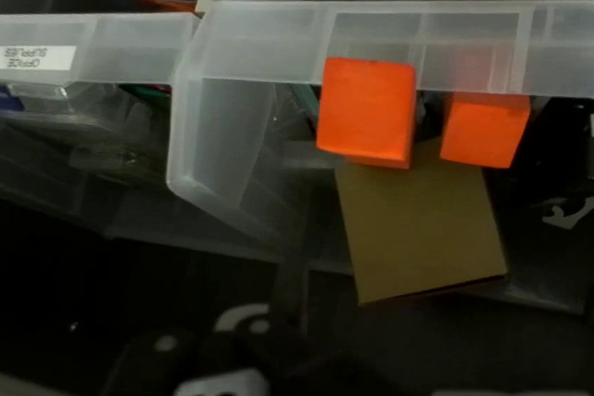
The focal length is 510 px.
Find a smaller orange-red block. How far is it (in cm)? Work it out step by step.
Position in the image: (486, 131)
Edges: (446, 123), (523, 133)
Size in pixels = √((523 - 446)² + (133 - 123)²) = 78 px
Physical size ≈ 3.7 cm
Distance = focal length · physical size / size in pixels = 510 · 3.7 / 78 = 24.2 cm
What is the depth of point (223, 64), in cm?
29.0
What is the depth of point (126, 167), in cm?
48.7
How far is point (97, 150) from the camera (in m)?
0.481
